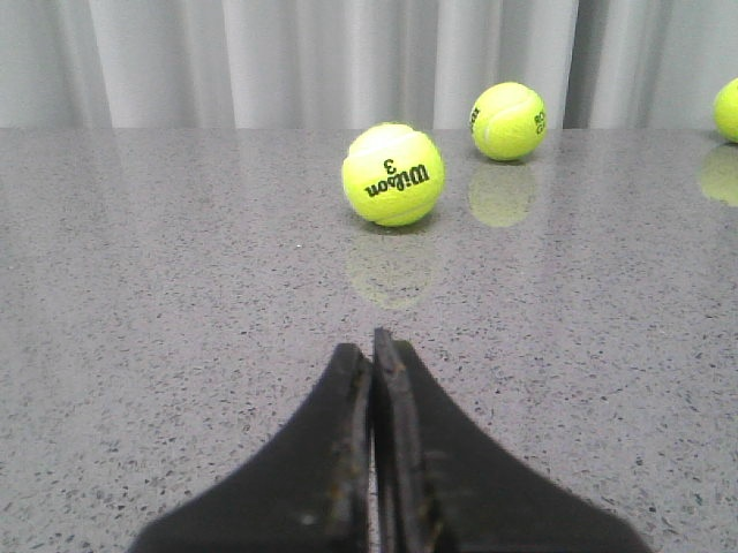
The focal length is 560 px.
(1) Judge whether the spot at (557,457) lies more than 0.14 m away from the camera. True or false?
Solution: True.
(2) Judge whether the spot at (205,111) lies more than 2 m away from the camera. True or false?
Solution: False.
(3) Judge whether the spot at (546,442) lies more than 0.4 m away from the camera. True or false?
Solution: False.
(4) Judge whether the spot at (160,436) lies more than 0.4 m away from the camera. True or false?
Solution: False.
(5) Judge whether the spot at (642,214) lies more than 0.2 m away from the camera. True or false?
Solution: True.
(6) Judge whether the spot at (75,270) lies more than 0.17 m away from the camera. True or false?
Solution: True.
